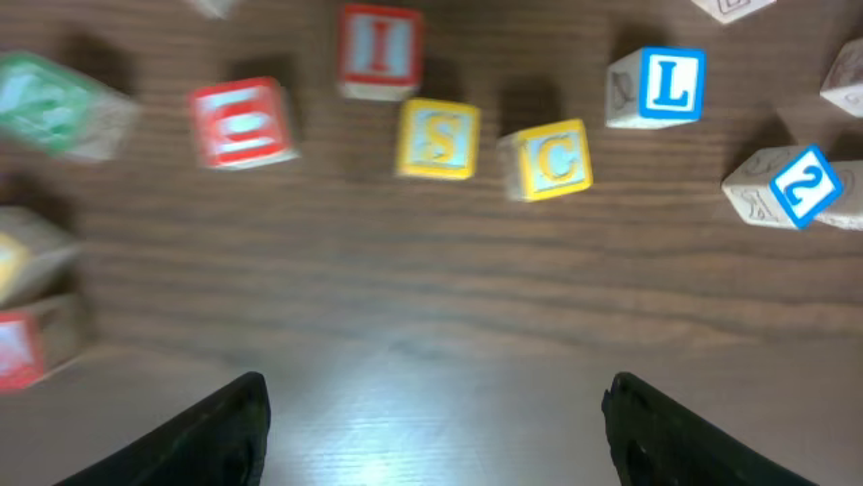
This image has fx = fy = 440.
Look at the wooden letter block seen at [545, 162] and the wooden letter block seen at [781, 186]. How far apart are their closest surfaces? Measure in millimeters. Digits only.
85
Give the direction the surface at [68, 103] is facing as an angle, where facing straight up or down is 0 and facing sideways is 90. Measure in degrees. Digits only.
4
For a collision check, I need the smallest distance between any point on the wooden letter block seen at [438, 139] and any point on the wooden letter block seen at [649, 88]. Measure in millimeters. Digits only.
70
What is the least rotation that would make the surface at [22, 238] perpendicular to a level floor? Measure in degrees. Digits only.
1
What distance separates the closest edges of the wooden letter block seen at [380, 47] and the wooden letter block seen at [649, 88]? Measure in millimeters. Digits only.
92
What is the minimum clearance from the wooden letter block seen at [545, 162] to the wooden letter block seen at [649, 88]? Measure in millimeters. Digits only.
24
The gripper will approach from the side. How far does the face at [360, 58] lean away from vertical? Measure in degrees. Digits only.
89
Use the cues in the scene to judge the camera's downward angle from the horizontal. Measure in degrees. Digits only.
80
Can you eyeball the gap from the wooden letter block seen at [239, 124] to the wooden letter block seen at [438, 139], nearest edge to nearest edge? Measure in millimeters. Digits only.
42
